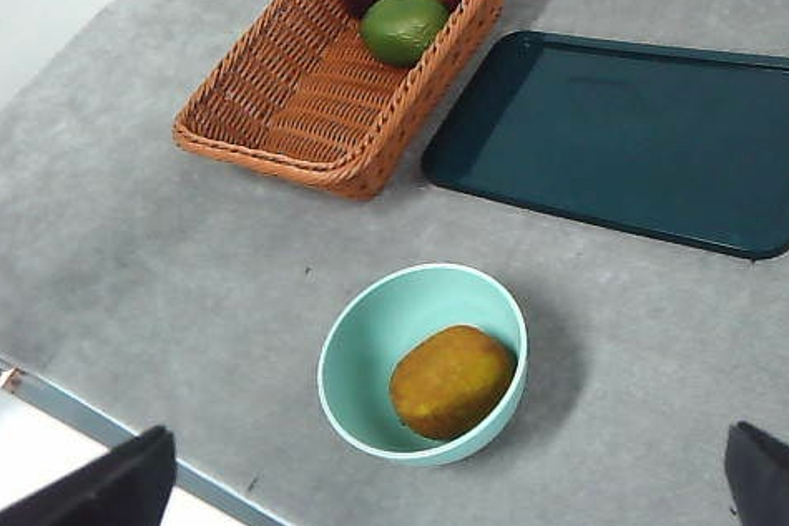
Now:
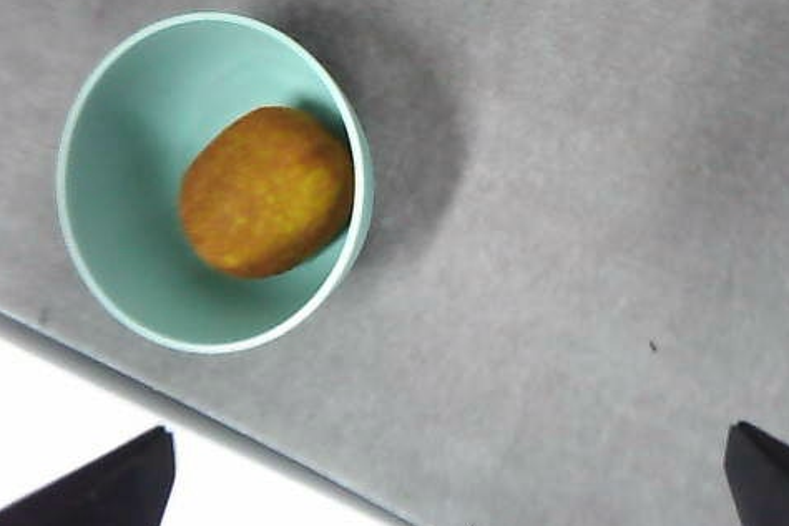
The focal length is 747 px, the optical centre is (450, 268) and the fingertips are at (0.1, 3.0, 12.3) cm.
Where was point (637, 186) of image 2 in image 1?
[710, 398]
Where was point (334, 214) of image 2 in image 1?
[496, 389]
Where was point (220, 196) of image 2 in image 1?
[425, 367]
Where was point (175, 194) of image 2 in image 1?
[380, 387]
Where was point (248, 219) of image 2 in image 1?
[441, 381]
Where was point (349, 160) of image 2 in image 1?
[513, 357]
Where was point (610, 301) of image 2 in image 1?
[697, 476]
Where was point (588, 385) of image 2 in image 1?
out of view
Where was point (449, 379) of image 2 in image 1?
out of view
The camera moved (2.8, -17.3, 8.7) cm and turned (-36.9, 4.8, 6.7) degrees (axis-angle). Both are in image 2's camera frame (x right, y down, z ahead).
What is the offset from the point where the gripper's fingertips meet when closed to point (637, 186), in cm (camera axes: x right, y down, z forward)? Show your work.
Same point in image 1: (710, 398)
Lens distortion: small
Without the rotation = (710, 398) rotated by (36.9, -4.8, -6.7) degrees = (650, -142)
Shift in y = -142 − 186 = -328 px
Pixels from centre = -142 − 268 = -410 px
Depth = (focal length × move down − pixels from centre × move ahead) / shift = (747 × (-17.3) − (-410) × 8.7) / (-328) = (-12923.1 − (-3567)) / (-328) = -9356.1 / (-328) = 28.5 cm
Right of the camera = (x − centre x) × depth / focal length = (637 − 450) × 28.5 / 747 = 7.1 cm
Down from the camera = (y − centre y) × depth / focal length = (186 − 268) × 28.5 / 747 = -3.1 cm
From the fingertips = (right, down, depth) − fingertips = (7.1, -3.1, 28.5) − (0.1, 3.0, 12.3) = (7.0, -6.1, 16.2) cm
Between the fingers? no
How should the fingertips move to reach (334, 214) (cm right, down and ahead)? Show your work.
Same point in image 1: (496, 389)
Lens distortion: small
Without the rotation = (496, 389) rotated by (36.9, -4.8, -6.7) degrees = (417, -126)
Shift in y = -126 − 214 = -340 px
Pixels from centre = -126 − 268 = -394 px
Depth = (focal length × move down − pixels from centre × move ahead) / shift = (747 × (-17.3) − (-394) × 8.7) / (-340) = (-12923.1 − (-3427.8)) / (-340) = -9495.3 / (-340) = 27.9 cm
Right of the camera = (x − centre x) × depth / focal length = (334 − 450) × 27.9 / 747 = -4.3 cm
Down from the camera = (y − centre y) × depth / focal length = (214 − 268) × 27.9 / 747 = -2.0 cm
From the fingertips = (right, down, depth) − fingertips = (-4.3, -2.0, 27.9) − (0.1, 3.0, 12.3) = (-4.4, -5.0, 15.6) cm
Between the fingers? no
